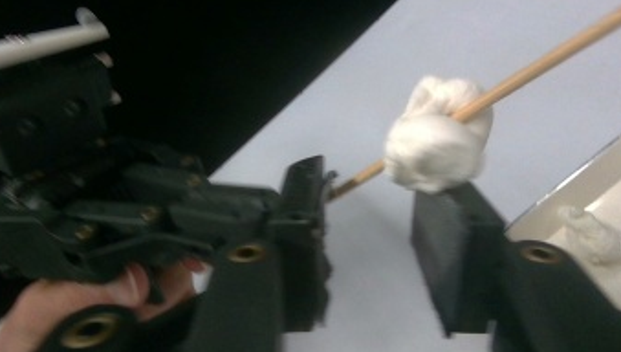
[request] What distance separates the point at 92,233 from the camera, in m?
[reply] approx. 0.139 meters
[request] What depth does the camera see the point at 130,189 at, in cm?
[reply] approx. 16.9 centimeters
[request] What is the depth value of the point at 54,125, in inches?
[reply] approx. 6.2 inches
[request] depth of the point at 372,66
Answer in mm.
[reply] approx. 402 millimeters
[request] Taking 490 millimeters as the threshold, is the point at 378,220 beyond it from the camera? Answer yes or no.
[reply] no
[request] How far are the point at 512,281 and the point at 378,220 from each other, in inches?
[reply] approx. 8.0 inches
